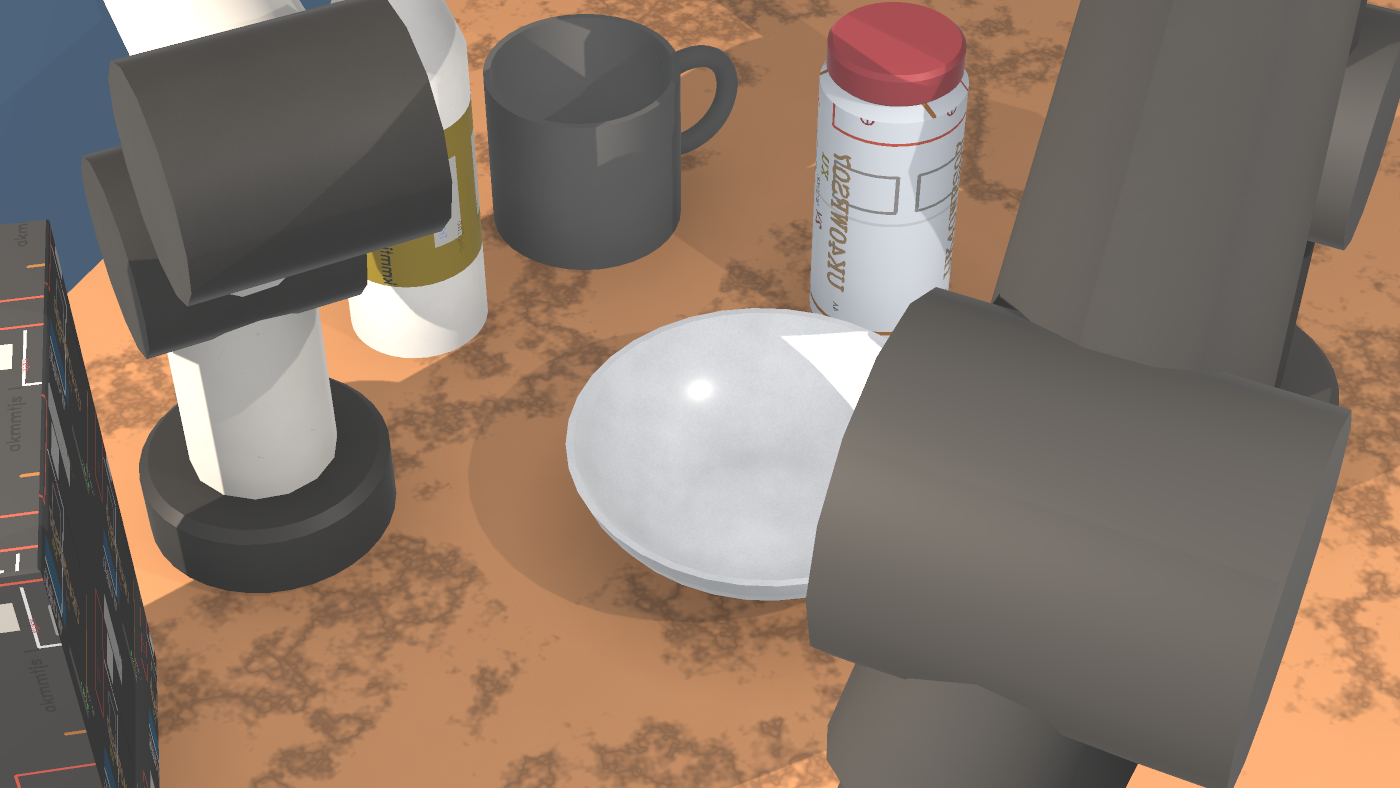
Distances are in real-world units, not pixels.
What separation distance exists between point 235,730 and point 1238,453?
18.91 inches

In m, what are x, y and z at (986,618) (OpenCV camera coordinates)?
(0.059, 0.046, 0.473)

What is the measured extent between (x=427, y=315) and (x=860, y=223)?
18.8 cm

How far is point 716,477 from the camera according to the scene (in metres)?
0.929

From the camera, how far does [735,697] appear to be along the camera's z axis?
0.851 m

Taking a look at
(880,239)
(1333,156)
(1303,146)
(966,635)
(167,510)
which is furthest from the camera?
(880,239)

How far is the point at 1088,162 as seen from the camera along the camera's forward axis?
52.1cm

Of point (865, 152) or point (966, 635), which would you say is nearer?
point (966, 635)

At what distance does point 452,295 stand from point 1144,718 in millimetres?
552

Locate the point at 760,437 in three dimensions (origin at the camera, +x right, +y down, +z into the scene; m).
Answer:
(0.025, 0.018, 0.946)

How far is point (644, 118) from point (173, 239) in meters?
0.357

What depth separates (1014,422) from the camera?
1.553 feet

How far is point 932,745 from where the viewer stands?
1.627ft

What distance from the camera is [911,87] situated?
0.895 meters

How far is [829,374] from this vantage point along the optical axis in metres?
0.947

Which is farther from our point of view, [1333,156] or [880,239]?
[880,239]

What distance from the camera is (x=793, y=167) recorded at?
1087 mm

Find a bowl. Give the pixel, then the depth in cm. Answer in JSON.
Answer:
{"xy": [721, 444], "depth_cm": 94.3}
